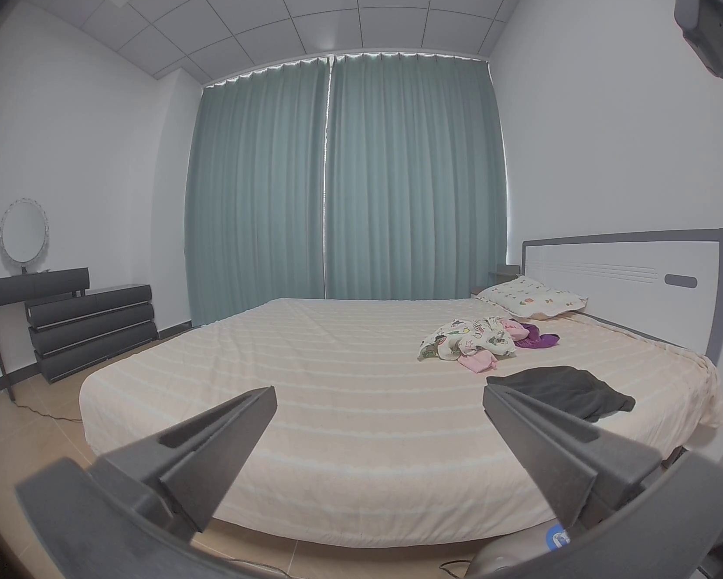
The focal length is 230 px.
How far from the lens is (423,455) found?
0.33 m

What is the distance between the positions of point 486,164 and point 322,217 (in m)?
1.62

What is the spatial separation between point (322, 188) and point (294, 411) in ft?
6.20

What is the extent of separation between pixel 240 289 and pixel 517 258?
2.61 meters

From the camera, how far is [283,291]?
2104mm

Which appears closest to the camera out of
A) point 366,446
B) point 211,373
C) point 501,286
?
point 366,446

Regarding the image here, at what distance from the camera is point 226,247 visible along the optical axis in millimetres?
2091

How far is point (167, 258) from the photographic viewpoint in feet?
6.31

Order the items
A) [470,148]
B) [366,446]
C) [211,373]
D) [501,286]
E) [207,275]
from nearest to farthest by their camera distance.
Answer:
[366,446] → [211,373] → [501,286] → [470,148] → [207,275]

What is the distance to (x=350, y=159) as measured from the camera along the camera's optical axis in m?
1.86

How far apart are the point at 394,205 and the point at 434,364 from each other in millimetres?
1578

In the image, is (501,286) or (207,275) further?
(207,275)

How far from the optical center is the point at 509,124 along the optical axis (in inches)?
58.51

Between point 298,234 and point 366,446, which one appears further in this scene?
point 298,234

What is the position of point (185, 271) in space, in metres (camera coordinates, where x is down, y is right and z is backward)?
(-0.186, -1.967, -2.176)

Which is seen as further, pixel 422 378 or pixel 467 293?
pixel 467 293

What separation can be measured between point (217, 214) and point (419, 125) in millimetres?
2164

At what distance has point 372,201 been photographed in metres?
1.91

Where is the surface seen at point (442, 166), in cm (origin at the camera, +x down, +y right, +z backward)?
(-110.8, 72.4, -179.6)

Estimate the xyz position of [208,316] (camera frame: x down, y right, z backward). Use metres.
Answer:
(0.307, -1.685, -2.236)

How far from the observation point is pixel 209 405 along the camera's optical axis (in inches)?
17.23

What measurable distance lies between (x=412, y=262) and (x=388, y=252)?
0.23 meters

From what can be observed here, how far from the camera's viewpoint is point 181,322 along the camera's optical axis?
2.12m
